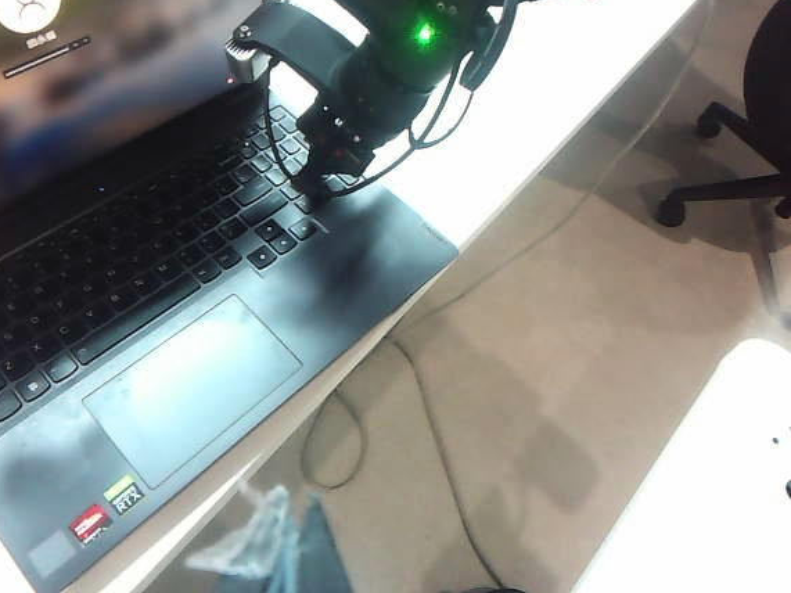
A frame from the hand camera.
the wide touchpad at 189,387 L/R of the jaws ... Left.
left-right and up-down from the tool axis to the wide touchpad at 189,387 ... 10.5 centimetres left / 19.3 centimetres down.
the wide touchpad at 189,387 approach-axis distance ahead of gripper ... 25.6 centimetres.
